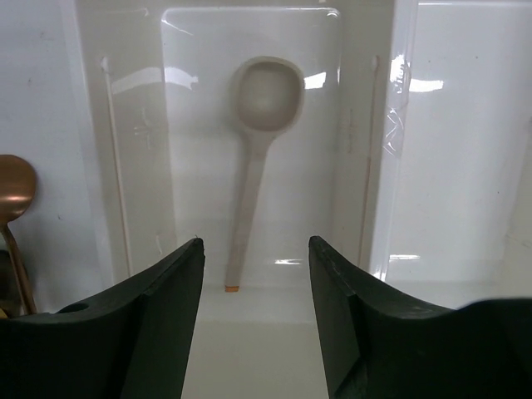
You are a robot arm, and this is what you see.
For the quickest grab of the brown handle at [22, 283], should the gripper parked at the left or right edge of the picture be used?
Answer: left
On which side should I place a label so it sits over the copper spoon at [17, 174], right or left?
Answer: left
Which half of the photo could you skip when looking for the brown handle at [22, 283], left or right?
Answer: right
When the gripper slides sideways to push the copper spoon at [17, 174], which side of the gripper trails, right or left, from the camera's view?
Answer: right
